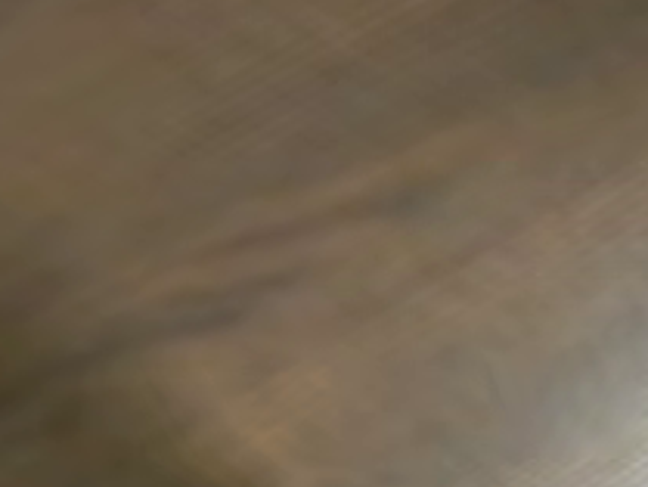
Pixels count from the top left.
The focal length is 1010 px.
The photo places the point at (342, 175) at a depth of 232 mm.
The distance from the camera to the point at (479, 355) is 231 mm.
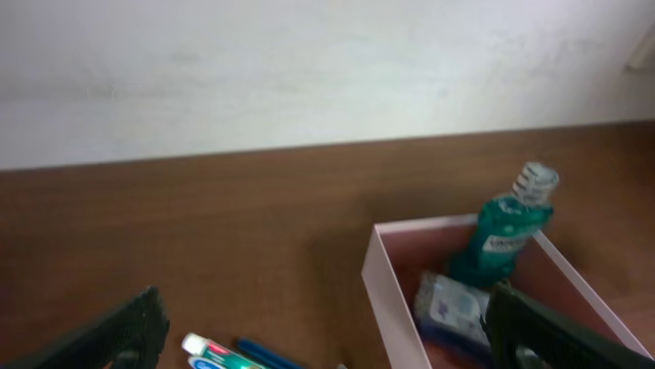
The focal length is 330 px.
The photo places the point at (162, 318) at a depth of 94 mm.
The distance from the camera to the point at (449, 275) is 430 mm.
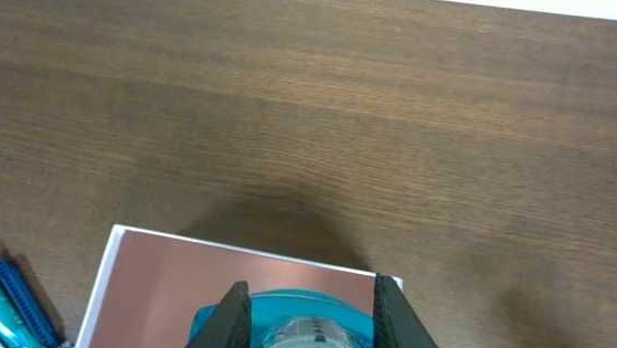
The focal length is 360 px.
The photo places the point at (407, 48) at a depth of 373 mm.
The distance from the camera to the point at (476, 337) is 298 mm.
